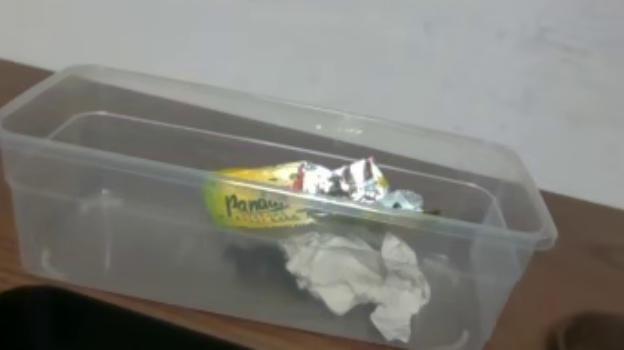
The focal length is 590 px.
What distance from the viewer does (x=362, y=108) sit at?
0.613 meters

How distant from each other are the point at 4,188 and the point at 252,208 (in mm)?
243

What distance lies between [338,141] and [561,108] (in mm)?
266

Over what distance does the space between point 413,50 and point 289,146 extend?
0.701 feet

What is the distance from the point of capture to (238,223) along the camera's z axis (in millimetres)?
315

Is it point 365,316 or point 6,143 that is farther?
point 365,316

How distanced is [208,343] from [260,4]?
0.397 metres

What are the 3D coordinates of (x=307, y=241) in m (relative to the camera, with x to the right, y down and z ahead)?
(-0.002, 0.036, 0.317)

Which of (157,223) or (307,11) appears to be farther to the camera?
(307,11)

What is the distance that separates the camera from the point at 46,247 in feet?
1.136

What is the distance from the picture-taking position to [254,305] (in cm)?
34.8

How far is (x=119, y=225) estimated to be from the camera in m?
0.328

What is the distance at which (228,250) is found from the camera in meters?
0.327

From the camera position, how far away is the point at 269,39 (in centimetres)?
60.6

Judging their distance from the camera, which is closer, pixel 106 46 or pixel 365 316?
pixel 365 316

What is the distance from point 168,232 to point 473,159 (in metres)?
0.217

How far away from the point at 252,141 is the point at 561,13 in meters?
0.311

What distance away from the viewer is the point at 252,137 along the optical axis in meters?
0.428

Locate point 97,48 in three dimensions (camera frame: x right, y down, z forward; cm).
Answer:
(-23.1, -13.6, 64.9)

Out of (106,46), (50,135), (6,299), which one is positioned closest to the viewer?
(6,299)

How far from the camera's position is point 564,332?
386mm

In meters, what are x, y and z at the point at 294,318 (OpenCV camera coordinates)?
(-0.010, 0.086, 0.350)

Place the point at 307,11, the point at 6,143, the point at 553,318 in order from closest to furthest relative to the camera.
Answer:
the point at 6,143 → the point at 553,318 → the point at 307,11
